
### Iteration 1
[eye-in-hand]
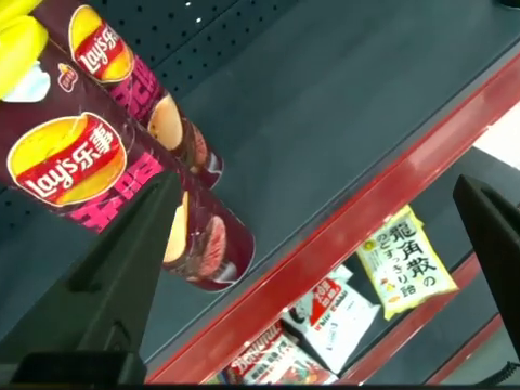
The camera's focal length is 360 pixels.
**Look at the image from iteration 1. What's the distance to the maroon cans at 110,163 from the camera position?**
Measured from the camera, the maroon cans at 110,163 is 0.192 m away.


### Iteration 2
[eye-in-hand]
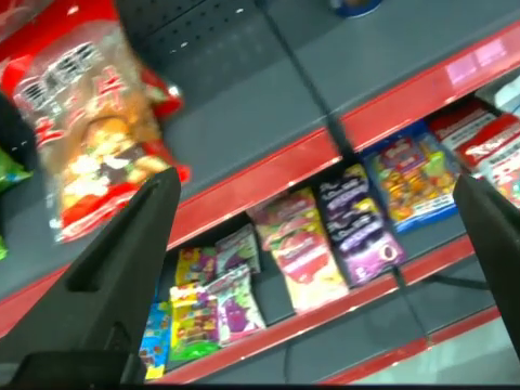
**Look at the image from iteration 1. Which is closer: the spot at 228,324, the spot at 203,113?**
Between the spot at 228,324 and the spot at 203,113, the one closer to the camera is the spot at 228,324.

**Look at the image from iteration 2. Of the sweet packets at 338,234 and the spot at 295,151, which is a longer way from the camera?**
Comparing the spot at 295,151 and the sweet packets at 338,234, the more distant object is the sweet packets at 338,234.


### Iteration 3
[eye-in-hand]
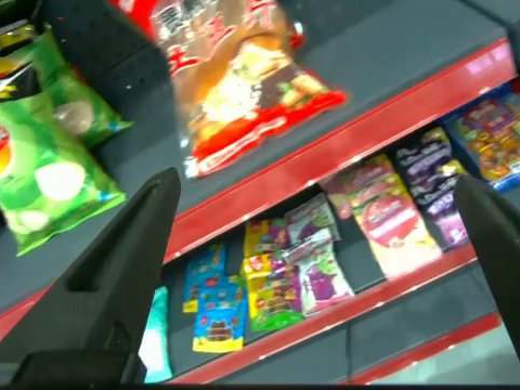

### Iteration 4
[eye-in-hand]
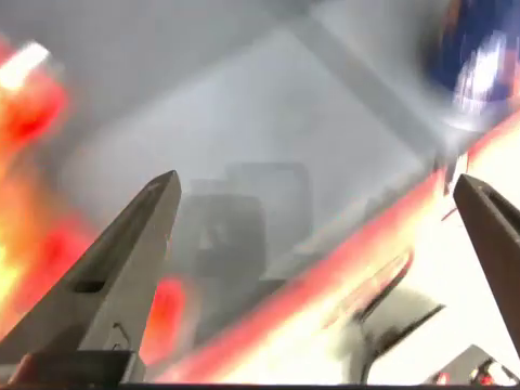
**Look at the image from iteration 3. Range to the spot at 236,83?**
The spot at 236,83 sits 0.360 m from the camera.

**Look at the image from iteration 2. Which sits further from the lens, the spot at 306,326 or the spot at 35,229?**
Checking the spot at 35,229 against the spot at 306,326, the farther from the camera turns out to be the spot at 306,326.

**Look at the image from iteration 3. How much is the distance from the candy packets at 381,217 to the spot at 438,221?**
The distance separating the candy packets at 381,217 and the spot at 438,221 is roughly 0.105 m.

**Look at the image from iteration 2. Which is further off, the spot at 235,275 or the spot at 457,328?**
Checking the spot at 235,275 against the spot at 457,328, the farther from the camera turns out to be the spot at 457,328.

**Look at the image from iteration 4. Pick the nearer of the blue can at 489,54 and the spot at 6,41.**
Measured from the camera, the closer of the blue can at 489,54 and the spot at 6,41 is the blue can at 489,54.

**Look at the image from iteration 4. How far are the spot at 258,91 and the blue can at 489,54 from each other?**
The vector from the spot at 258,91 to the blue can at 489,54 has a length of 0.132 m.

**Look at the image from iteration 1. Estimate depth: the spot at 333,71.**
The spot at 333,71 sits 0.387 m from the camera.

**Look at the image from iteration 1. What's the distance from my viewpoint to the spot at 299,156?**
The spot at 299,156 is at a depth of 0.338 m.

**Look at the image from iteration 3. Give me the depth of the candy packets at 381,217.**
Along the camera's viewing axis, the candy packets at 381,217 is 0.677 m out.

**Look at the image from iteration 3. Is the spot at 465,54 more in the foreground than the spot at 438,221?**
Yes

